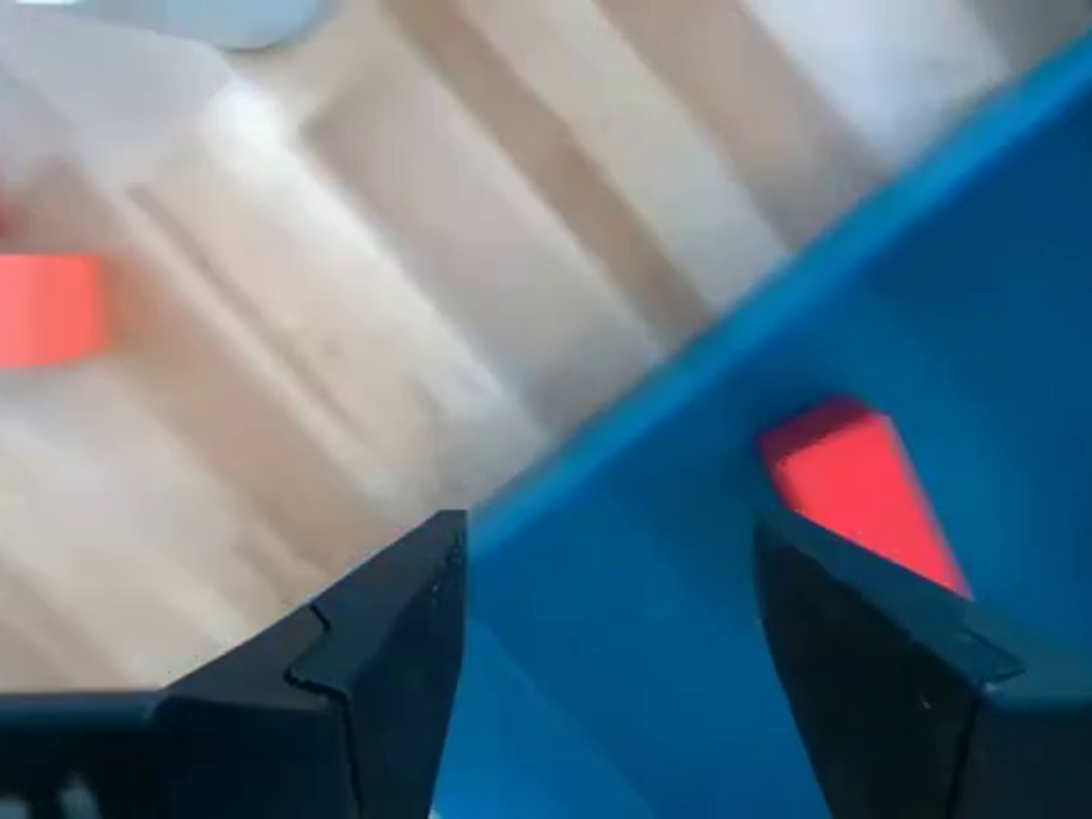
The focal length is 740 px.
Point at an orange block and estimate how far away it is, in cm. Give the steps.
Position in the image: (12, 308)
Endpoints: (11, 255), (11, 367)
Size in pixels = 367 - 255 = 112 px
Real size ≈ 3.0 cm
Depth = focal length × real size / size in pixels = 740 × 3.0 / 112 = 19.8 cm
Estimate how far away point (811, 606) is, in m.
0.085
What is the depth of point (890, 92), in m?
0.197
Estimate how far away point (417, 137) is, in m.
0.209
